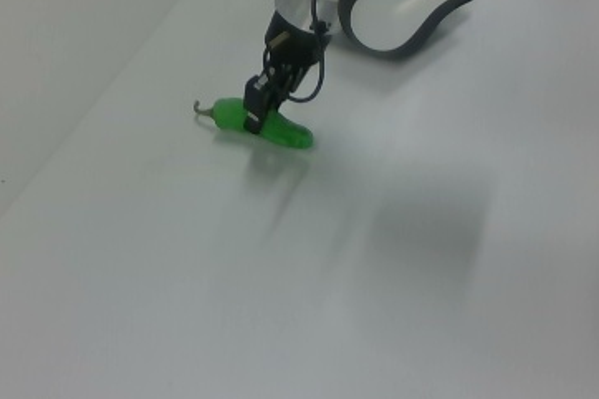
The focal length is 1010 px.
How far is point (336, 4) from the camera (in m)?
1.135
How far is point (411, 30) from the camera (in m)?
1.015
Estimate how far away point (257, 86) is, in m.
1.207
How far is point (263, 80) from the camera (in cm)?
121.1
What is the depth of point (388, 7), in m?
1.007
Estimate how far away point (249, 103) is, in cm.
125.2
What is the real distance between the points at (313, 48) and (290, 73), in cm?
5.4
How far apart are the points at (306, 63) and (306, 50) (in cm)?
2.1
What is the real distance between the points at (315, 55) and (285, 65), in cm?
3.8
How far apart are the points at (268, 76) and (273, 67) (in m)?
0.013
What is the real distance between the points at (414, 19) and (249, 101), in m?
0.290
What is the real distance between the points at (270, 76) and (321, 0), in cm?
12.3
